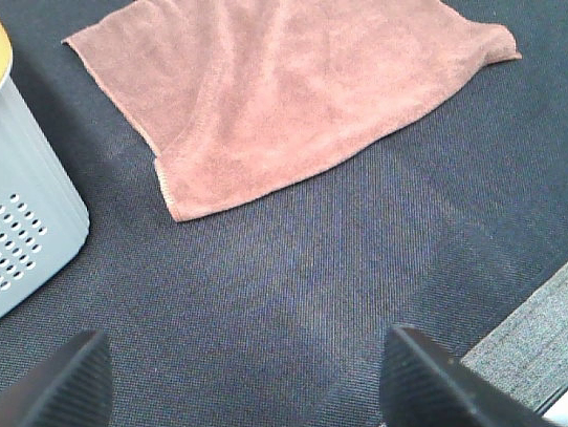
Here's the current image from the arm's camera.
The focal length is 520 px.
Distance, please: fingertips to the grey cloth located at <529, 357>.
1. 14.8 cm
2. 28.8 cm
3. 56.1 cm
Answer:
2
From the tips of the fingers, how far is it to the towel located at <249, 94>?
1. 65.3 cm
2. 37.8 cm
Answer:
2
